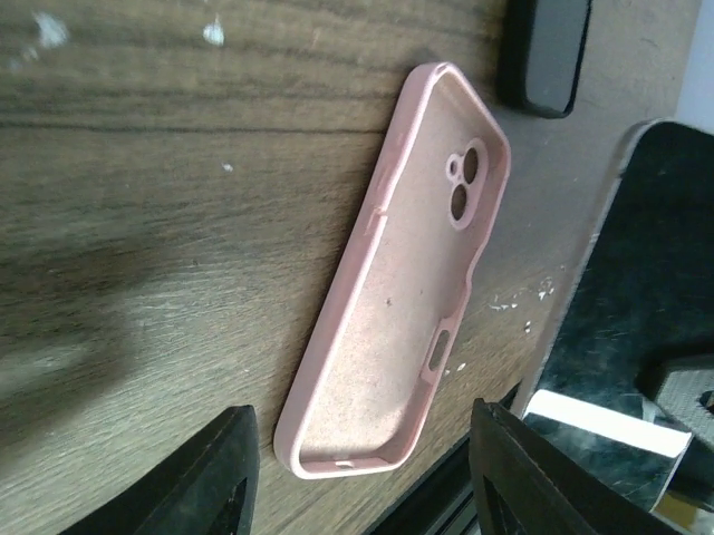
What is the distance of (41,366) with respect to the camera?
0.292ft

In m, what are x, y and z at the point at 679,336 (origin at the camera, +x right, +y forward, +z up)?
(0.116, 0.157, -0.024)

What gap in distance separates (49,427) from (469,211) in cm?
17.0

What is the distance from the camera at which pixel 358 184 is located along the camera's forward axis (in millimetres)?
146

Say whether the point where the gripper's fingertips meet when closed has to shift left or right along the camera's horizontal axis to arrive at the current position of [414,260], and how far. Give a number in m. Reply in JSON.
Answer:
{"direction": "right", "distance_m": 0.021}

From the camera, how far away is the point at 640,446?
6.46 inches

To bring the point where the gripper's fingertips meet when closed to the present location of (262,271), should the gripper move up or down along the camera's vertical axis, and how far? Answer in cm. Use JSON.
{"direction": "up", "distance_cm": 3.5}

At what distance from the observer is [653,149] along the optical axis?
0.145 metres

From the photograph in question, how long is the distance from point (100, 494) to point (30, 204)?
70 millimetres

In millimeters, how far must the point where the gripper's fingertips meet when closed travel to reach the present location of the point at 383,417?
92

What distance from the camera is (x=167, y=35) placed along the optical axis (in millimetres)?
92

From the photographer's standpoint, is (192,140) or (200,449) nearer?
(200,449)

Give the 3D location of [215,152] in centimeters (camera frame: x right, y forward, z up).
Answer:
(-3.6, 10.7, 2.9)

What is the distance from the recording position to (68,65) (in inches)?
3.18

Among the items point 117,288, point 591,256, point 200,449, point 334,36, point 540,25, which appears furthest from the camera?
point 540,25

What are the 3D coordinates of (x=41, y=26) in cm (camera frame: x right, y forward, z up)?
(-5.7, 7.7, 4.4)

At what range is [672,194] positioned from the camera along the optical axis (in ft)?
0.485

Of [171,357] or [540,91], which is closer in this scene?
[171,357]

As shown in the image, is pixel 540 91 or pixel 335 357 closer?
pixel 335 357

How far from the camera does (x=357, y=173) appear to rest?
0.145 metres

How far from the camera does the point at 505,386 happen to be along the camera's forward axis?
0.993 feet

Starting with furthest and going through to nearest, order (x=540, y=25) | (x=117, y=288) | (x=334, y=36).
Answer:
(x=540, y=25) > (x=334, y=36) > (x=117, y=288)

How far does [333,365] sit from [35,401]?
86 millimetres

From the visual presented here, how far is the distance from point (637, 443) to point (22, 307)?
0.197m

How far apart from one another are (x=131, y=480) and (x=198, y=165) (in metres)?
0.081

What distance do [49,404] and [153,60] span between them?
0.076 meters

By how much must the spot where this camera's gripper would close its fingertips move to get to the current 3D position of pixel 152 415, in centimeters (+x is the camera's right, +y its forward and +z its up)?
(-5.4, 1.5, -0.2)
